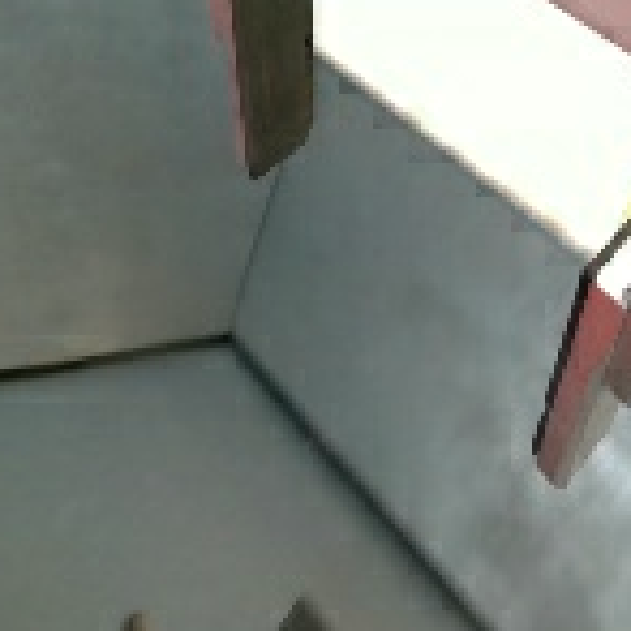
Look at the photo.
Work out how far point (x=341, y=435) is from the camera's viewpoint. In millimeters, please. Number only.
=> 461
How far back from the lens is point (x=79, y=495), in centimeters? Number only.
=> 36.3
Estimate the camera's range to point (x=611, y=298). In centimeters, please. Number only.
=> 10.4
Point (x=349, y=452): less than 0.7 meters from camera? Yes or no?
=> yes
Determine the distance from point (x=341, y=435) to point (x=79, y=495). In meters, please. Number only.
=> 0.175
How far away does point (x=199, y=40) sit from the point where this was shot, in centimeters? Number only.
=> 53.9
